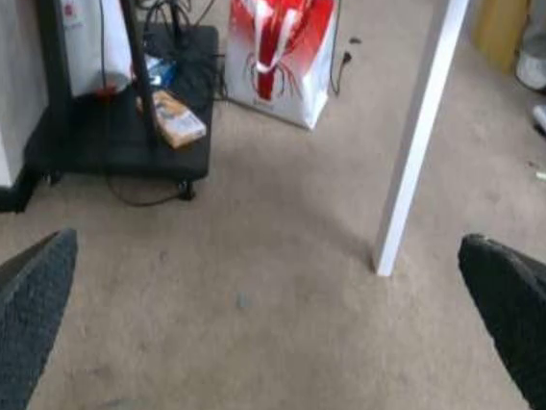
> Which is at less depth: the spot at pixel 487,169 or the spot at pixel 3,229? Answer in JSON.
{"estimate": "spot at pixel 3,229"}
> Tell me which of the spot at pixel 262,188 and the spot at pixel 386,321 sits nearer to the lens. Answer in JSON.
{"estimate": "spot at pixel 386,321"}
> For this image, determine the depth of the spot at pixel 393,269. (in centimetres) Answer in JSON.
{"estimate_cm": 100.6}
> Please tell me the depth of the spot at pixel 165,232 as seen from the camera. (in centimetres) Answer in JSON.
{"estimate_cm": 100.0}
